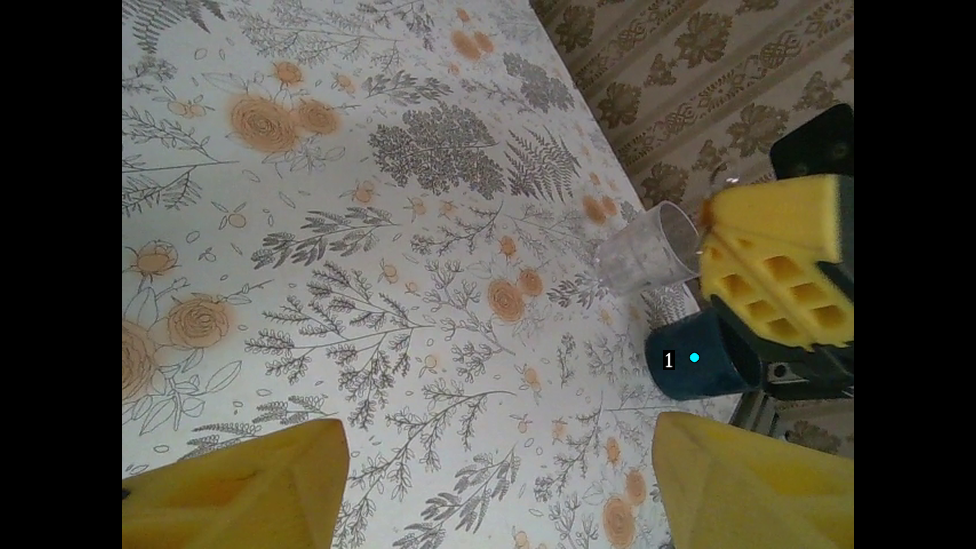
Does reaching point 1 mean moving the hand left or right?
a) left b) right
b

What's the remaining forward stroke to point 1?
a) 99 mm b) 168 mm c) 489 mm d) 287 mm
d

